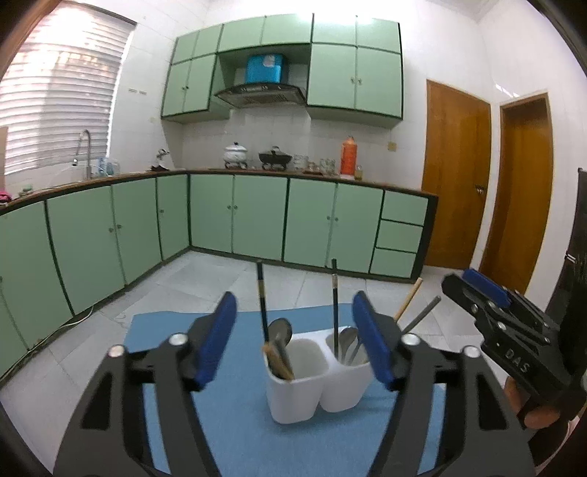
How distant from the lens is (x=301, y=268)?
1.916 metres

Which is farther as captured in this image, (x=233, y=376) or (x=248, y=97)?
(x=248, y=97)

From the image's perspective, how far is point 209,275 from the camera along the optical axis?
1659 mm

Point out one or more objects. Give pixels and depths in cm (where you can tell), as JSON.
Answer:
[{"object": "black chopstick", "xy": [261, 294]}, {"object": "grey handle", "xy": [422, 316], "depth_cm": 22.6}, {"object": "wooden-handled utensil", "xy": [279, 361], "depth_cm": 16.6}, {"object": "wooden handle", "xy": [407, 299], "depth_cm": 25.4}, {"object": "white two-compartment holder", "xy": [316, 382], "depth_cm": 21.7}, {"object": "blue mat", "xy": [228, 418], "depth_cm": 24.1}]

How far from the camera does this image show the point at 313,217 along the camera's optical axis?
1.753 metres

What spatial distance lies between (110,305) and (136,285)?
303mm

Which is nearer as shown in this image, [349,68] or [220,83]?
[349,68]

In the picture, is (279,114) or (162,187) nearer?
(162,187)

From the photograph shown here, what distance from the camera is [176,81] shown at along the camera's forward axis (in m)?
1.671

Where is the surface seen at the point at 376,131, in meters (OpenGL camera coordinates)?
(0.800, 1.074, -1.930)

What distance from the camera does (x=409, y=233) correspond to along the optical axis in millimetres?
1631

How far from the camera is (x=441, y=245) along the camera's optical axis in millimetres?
2127

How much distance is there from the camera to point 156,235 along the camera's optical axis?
1.538m

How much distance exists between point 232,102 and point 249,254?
1.547m

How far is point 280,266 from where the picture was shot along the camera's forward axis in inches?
76.66

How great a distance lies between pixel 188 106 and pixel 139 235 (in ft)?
4.388

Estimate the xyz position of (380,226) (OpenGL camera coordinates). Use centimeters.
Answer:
(66.5, 10.9, -166.7)

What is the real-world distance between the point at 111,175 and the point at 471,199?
3.530 meters
